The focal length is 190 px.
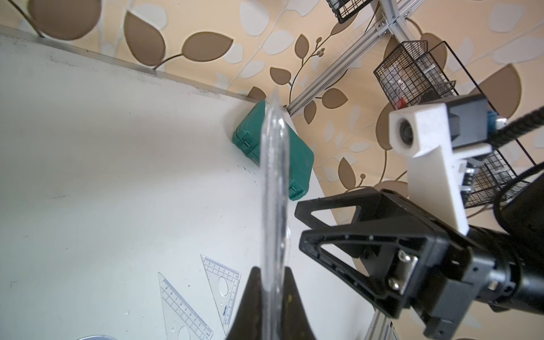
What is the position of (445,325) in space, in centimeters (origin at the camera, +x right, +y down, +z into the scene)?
(12.3, 10.3, 13.3)

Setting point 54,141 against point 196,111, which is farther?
point 196,111

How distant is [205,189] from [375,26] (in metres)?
0.659

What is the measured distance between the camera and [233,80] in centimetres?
54.9

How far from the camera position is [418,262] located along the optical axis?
0.454ft

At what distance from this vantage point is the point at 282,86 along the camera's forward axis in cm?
66.8

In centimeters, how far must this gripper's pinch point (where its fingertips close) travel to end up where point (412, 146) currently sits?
15.0

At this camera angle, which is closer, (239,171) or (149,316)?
(149,316)

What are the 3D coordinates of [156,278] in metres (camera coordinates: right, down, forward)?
(-0.159, 0.141, 0.261)

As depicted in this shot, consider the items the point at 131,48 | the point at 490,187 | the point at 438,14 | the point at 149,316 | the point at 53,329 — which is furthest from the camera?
the point at 438,14

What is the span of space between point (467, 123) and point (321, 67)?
1.980ft

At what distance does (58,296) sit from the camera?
20.0 centimetres

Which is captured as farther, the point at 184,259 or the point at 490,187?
the point at 490,187

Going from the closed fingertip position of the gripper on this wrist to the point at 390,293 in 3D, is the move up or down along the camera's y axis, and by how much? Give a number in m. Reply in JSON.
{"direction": "down", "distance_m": 0.040}

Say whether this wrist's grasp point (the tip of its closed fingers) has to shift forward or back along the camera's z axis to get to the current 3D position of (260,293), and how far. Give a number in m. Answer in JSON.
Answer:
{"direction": "back", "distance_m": 0.020}

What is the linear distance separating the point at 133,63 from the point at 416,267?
0.537 meters

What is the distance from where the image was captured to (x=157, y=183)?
31.4 cm

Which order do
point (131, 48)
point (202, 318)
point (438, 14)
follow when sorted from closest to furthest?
1. point (202, 318)
2. point (131, 48)
3. point (438, 14)

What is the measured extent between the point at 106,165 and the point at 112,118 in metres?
0.081

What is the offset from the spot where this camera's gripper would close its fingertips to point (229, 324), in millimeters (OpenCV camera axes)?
(-65, 178, 203)

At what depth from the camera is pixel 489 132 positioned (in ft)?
0.489

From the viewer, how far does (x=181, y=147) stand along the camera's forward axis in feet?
1.214

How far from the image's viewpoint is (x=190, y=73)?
1.543 feet

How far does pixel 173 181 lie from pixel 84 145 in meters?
0.125

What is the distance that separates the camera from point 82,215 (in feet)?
0.779

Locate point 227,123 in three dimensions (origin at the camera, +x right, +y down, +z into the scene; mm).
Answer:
(-113, -111, 487)

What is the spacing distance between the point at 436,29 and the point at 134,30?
0.720 meters
